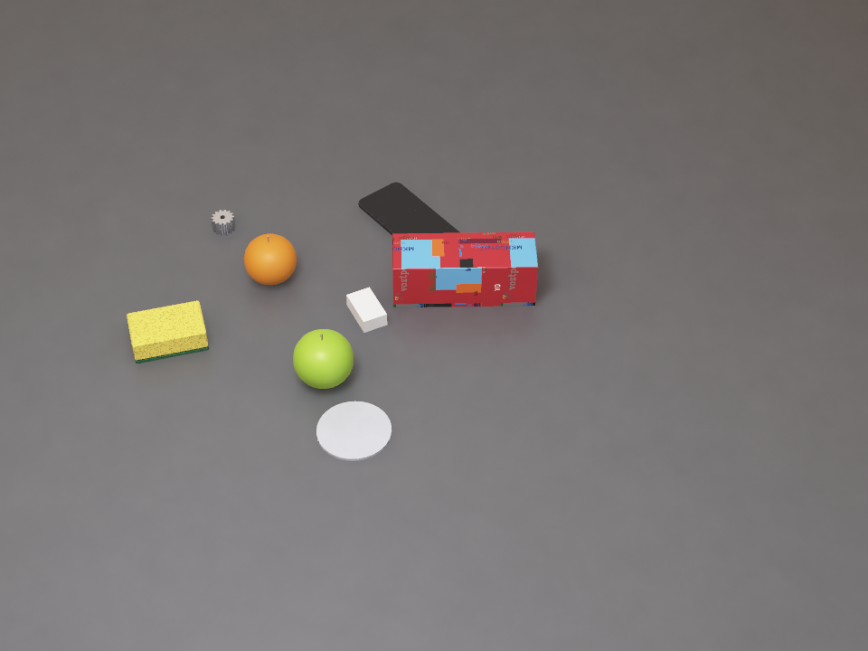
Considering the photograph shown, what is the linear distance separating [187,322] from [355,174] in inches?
16.02

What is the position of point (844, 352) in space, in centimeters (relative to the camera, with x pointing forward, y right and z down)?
(190.8, 55.0, 3.6)

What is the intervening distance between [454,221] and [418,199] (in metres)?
0.067

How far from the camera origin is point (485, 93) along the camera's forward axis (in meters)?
2.304

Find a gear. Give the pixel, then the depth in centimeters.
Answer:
[223, 222], 205.3 centimeters

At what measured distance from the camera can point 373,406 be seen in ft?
6.014

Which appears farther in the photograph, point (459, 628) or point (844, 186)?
point (844, 186)

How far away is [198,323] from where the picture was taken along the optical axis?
6.206 ft

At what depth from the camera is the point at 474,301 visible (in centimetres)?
195.7

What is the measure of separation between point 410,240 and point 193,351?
330 millimetres

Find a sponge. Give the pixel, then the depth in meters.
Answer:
(167, 332), 1.880 meters

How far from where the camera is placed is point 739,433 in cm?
180.9

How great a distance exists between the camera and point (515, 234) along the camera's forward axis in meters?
1.958

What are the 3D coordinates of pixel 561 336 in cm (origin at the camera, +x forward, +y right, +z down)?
(192.6, 17.3, 1.5)

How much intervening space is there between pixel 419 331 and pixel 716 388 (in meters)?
0.402

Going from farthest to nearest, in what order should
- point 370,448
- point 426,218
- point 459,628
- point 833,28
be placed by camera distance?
1. point 833,28
2. point 426,218
3. point 370,448
4. point 459,628

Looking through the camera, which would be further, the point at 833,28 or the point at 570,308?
the point at 833,28

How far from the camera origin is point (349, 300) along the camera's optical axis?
1946 mm

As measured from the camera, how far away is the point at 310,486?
1.747 metres
